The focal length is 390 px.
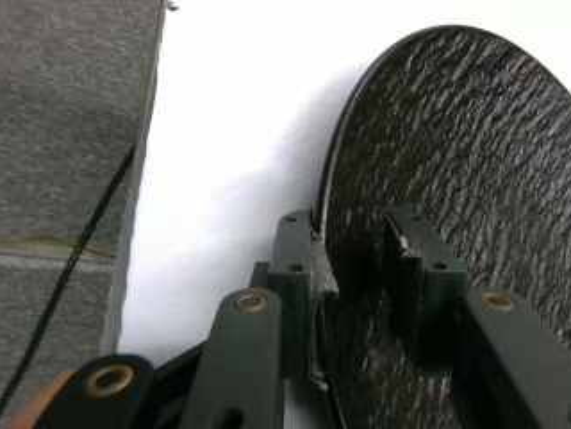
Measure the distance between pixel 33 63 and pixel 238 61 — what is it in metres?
0.770

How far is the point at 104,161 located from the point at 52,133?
0.094 m

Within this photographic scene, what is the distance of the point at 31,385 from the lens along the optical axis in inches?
24.91

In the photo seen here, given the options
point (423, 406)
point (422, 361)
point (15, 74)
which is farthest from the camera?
point (15, 74)

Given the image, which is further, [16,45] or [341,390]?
[16,45]

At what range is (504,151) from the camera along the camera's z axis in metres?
0.165

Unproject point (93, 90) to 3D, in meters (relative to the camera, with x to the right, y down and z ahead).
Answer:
(-0.361, -0.235, 0.764)

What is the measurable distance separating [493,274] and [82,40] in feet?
2.827

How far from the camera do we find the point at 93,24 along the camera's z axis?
0.791 metres

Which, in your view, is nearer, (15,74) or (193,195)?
(193,195)

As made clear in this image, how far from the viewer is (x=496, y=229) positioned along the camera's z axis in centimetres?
15.6

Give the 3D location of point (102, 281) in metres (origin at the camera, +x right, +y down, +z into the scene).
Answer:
(-0.319, 0.118, 0.706)

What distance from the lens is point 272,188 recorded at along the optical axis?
0.126 metres

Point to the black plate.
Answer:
(491,222)

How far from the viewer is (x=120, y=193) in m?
0.752

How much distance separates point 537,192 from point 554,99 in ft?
0.156

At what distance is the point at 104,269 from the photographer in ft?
2.334

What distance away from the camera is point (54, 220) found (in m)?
0.691
